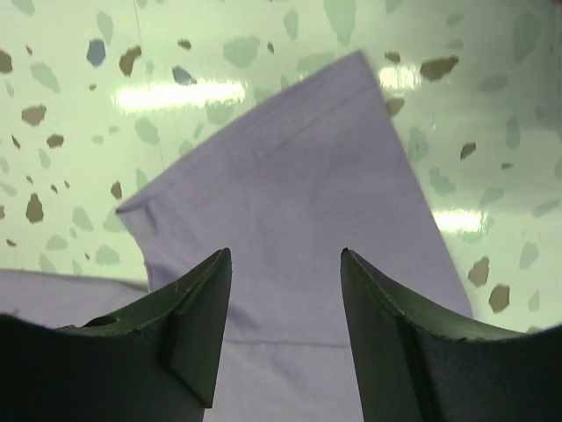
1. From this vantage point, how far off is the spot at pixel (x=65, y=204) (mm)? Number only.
248
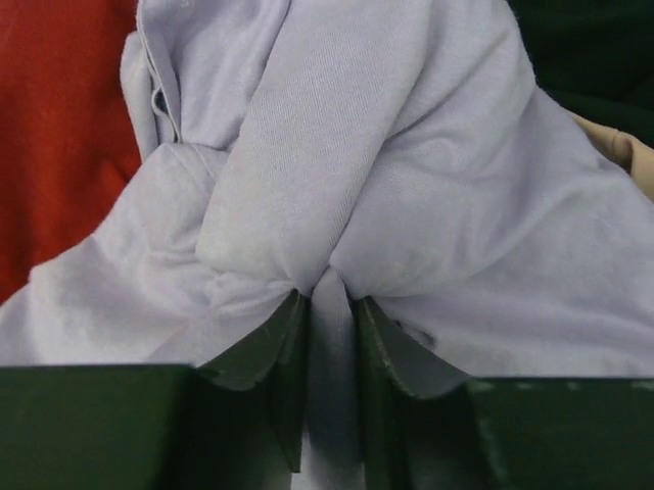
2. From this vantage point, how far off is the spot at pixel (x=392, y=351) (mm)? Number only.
89
